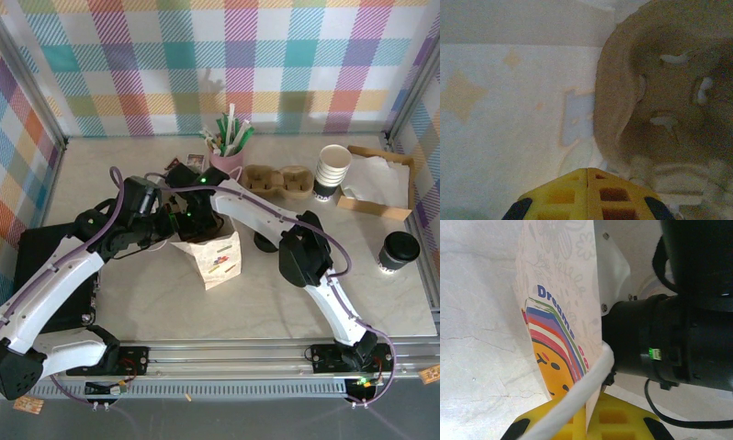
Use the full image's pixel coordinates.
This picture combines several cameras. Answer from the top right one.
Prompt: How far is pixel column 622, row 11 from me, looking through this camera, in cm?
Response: Approx. 13.8 cm.

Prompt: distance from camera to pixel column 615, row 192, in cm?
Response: Approx. 7.2 cm.

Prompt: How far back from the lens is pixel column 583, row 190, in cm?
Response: Approx. 6.8 cm.

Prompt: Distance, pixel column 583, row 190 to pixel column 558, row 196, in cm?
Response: Approx. 1.2 cm.

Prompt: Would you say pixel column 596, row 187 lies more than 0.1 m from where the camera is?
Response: No.

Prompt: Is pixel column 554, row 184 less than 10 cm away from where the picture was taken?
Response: Yes.

